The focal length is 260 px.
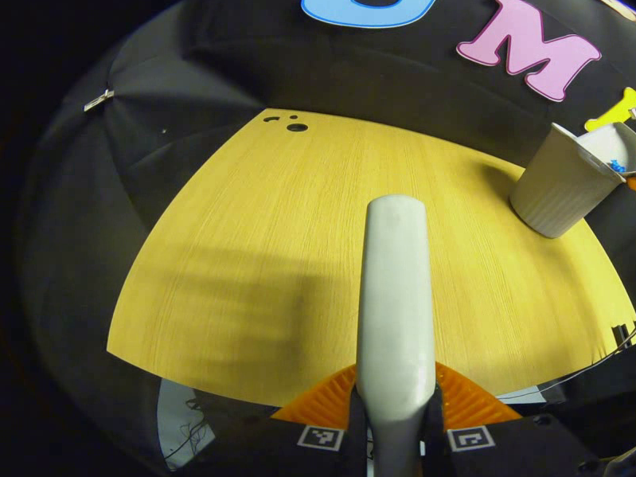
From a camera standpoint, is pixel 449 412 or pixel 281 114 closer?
pixel 449 412

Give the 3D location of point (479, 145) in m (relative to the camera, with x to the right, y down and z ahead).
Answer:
(0.465, -0.338, 0.612)

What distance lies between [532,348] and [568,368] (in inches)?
3.82

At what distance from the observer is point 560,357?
0.21 meters

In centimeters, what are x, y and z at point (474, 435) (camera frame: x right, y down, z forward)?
(4.4, 7.5, 4.7)

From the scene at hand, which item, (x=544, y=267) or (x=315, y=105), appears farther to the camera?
(x=315, y=105)

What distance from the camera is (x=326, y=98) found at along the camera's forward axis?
617 mm

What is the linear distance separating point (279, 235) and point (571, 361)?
504mm

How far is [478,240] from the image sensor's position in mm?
372

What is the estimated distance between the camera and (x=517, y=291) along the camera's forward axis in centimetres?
29.8

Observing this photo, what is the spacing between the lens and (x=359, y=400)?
94mm

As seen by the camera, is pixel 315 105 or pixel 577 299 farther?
pixel 315 105

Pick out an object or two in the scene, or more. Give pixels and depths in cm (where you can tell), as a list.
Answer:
- dustpan (619, 148)
- pale broom handle (393, 293): 11.5 cm
- bin (561, 190): 30.9 cm

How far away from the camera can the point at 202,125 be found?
641mm

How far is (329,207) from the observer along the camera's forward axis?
393 mm

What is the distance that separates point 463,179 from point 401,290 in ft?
1.71

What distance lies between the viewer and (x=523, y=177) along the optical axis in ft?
1.36

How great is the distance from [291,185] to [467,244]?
0.32 m
